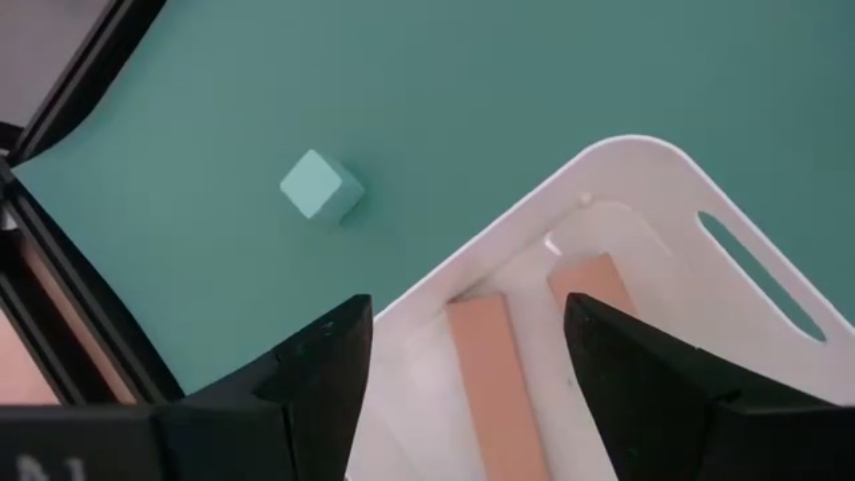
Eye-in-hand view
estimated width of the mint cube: 3.9 centimetres
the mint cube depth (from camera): 23.8 centimetres
